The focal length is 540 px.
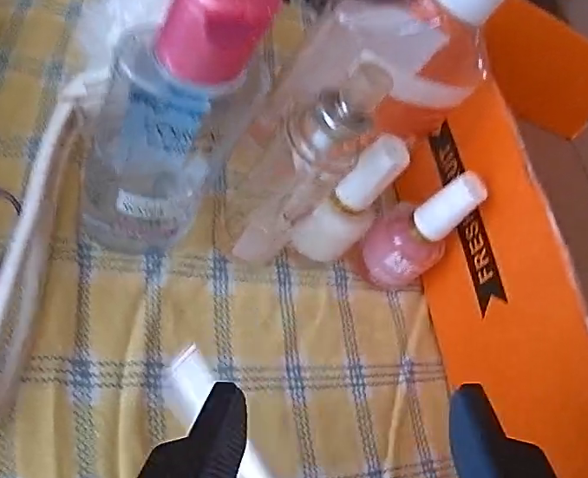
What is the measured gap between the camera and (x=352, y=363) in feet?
0.75

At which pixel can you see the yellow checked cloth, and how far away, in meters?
[264,330], 0.219 meters

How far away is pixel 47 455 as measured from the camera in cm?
15.6

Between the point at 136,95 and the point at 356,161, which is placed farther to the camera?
the point at 356,161

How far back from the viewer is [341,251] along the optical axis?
237 millimetres

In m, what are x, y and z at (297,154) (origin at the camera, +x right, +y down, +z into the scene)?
(0.001, -0.028, 0.176)

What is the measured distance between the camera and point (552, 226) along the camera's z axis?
0.19m

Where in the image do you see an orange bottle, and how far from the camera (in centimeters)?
[447,52], 18.9 centimeters

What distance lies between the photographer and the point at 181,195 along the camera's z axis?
0.585 feet

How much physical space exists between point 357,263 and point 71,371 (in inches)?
5.63

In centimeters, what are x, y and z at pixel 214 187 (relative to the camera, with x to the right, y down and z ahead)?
(-3.6, -2.3, 24.3)

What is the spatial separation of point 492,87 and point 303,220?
103 millimetres

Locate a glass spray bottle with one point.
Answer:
(327, 136)

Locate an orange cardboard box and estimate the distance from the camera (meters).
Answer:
(524,241), 0.202 meters

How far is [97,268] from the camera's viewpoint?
7.84 inches

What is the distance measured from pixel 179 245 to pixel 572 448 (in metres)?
0.18

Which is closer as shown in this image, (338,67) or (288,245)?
(338,67)

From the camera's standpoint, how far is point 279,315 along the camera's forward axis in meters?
0.23

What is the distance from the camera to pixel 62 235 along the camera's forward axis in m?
0.20

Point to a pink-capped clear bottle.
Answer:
(179, 94)

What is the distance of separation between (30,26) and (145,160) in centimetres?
14.6
